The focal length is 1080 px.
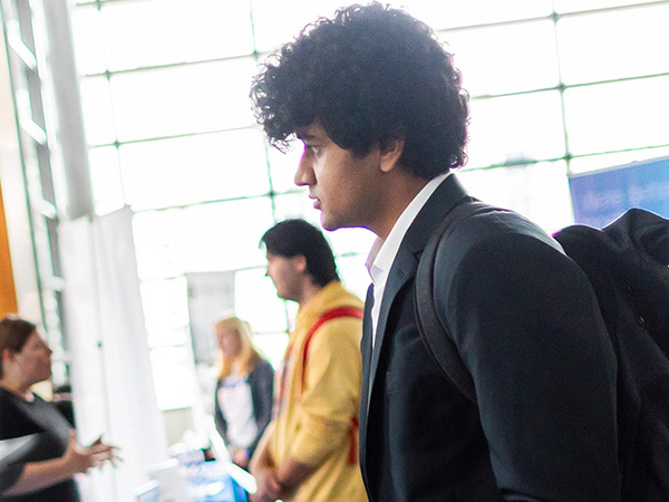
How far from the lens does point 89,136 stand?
302 inches

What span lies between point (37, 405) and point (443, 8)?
5.37 metres

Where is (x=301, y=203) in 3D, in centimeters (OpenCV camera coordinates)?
(-25, -35, 788)

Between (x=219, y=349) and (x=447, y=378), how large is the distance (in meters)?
3.55

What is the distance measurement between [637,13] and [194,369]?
4.88 meters

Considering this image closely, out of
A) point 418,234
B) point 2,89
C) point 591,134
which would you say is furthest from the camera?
point 591,134

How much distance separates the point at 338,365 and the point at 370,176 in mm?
1430

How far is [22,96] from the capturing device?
4.14 meters

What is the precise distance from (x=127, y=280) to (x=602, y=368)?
3434mm

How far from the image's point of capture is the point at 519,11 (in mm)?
7974

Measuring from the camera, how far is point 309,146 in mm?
1343

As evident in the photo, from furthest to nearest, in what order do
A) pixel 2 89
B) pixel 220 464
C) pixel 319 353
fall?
pixel 220 464, pixel 2 89, pixel 319 353

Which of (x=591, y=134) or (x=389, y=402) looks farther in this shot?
(x=591, y=134)

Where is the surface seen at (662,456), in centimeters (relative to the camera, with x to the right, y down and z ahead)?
(33, 21, 111)

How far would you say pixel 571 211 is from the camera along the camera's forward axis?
13.2ft

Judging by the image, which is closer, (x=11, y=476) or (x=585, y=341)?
(x=585, y=341)

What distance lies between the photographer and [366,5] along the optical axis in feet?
4.27

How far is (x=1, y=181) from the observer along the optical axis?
11.7 ft

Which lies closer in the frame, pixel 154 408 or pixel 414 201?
pixel 414 201

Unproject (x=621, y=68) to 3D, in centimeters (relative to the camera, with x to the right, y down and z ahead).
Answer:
(205, -131, 798)

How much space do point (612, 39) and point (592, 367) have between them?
7.39m

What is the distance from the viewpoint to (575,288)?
1046 mm

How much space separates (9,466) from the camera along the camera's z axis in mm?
3087
